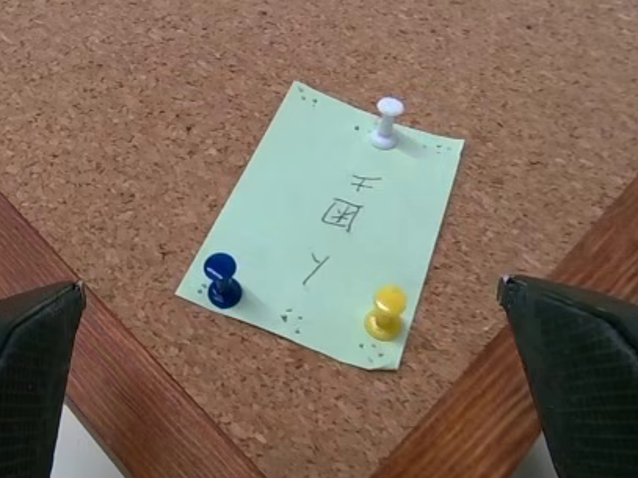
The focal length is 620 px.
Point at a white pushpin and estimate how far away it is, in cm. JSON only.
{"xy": [391, 108], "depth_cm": 15.9}
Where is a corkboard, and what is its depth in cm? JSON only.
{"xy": [105, 30], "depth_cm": 19.4}
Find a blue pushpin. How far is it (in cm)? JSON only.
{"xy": [220, 265], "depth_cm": 12.9}
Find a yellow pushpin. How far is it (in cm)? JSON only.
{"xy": [384, 322], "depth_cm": 13.0}
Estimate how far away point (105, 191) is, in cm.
15.5
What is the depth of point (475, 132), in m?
0.172
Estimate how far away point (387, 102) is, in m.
0.161
